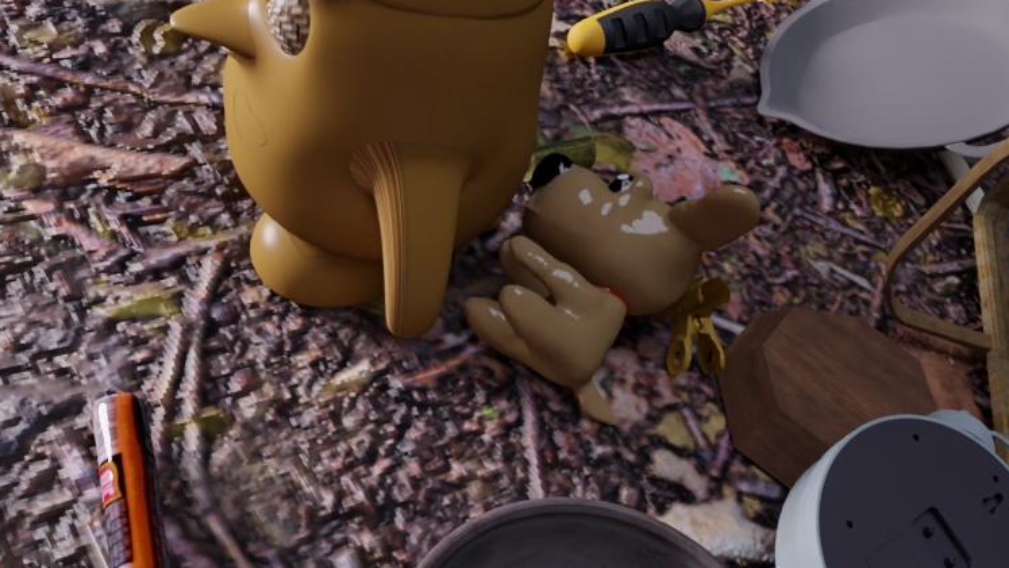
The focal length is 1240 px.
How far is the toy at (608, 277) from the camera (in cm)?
57.6
